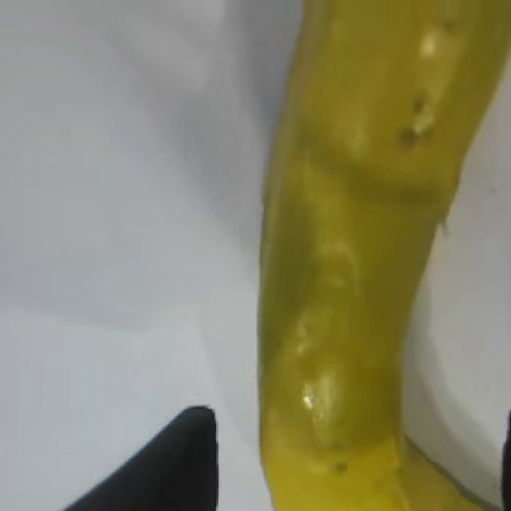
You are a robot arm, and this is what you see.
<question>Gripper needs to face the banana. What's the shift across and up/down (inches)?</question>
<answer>Right by 0.2 inches / up by 2.7 inches</answer>
